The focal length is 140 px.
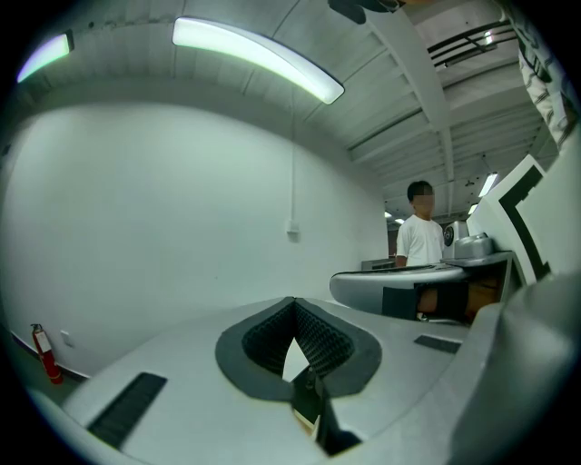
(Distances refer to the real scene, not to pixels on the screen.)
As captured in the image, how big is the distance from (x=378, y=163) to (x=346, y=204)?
1.351 m

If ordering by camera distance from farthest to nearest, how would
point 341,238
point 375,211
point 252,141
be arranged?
point 375,211, point 341,238, point 252,141

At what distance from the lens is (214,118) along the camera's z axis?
2.747ft

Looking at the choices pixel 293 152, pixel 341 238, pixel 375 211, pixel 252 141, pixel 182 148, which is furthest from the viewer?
pixel 375 211

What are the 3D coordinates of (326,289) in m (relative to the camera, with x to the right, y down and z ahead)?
(0.323, 0.551, 1.209)

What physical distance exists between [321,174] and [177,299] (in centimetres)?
159.7

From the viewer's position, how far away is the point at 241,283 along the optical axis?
83.1 cm

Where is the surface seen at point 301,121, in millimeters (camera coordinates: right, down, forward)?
(116, -1289, 1358)

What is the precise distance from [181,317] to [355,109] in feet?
7.764

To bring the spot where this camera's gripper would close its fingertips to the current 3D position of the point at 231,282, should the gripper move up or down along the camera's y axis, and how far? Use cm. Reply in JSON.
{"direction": "down", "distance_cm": 27.9}

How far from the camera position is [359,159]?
173.2cm

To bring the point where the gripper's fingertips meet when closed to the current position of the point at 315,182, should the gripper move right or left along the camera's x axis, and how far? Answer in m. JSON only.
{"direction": "right", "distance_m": 0.226}

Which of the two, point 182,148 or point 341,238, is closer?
point 182,148

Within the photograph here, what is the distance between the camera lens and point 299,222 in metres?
1.138

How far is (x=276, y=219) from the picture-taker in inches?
40.58

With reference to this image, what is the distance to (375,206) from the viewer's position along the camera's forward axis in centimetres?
198.2

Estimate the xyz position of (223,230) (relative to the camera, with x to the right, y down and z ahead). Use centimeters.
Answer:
(-43.4, -0.3, 82.0)

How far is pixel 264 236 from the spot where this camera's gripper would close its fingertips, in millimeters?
876

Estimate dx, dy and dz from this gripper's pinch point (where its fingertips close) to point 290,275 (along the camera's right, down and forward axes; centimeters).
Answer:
(-1.6, 29.7, 92.4)

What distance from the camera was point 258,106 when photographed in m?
1.067

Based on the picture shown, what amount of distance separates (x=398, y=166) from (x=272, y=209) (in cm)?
252.4

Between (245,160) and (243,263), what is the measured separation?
0.764 m

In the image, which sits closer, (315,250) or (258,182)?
(258,182)

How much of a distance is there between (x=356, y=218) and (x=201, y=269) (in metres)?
1.656

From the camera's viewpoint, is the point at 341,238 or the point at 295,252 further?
the point at 341,238

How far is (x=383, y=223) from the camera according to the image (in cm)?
208.3

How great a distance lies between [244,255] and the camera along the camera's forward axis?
0.870 meters
